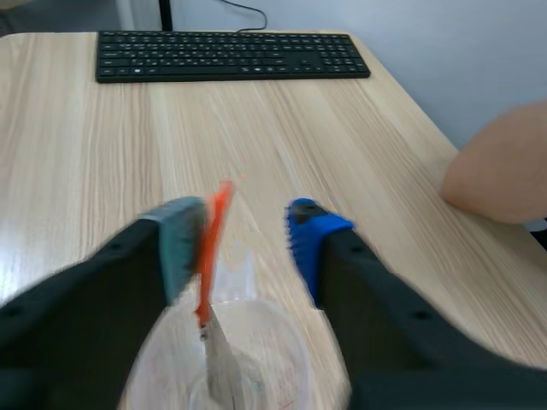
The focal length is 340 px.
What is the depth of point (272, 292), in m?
0.302
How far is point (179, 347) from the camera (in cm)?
26.2
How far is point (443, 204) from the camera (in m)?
0.402
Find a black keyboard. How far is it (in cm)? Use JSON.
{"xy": [231, 55], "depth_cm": 51.3}
